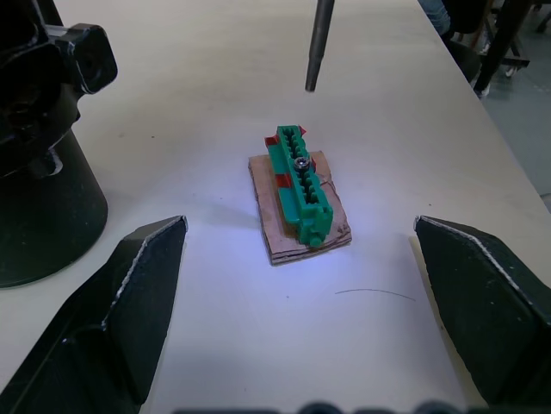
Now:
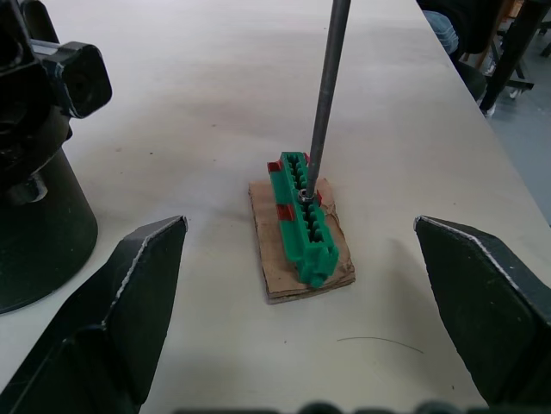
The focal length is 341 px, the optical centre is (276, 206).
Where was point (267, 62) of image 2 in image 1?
[260, 46]
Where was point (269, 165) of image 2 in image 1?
[267, 139]
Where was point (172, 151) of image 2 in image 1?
[173, 133]
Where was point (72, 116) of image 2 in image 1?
[84, 92]
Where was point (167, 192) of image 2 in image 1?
[170, 171]
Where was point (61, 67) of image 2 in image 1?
[72, 46]
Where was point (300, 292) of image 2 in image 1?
[300, 252]
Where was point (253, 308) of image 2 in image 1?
[257, 269]
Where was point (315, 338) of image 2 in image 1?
[316, 292]
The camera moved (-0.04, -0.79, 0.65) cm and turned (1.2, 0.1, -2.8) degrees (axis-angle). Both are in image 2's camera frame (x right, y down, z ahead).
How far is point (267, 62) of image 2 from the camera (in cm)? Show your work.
Match in image 1: (260, 46)
Lens distortion: small
With the camera's turn undone = (260, 46) rotated by (-1.2, -0.1, 2.8) degrees = (267, 54)
Shift in y = 54 − 62 = -8 px, too small to triangulate
Depth by eye ≈ 22.1 cm
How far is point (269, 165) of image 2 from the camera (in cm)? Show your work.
Match in image 1: (267, 139)
Lens distortion: small
With the camera's turn undone = (267, 139) rotated by (-1.2, -0.1, 2.8) degrees = (270, 146)
Shift in y = 146 − 165 = -19 px
Pixels from centre = 146 − 206 = -60 px
Depth = (focal length × move down − pixels from centre × move ahead) / shift = (341 × (-0.79) − (-60) × 0.65) / (-19) = (-269.39 − (-39)) / (-19) = -230.39 / (-19) = 12.1 cm
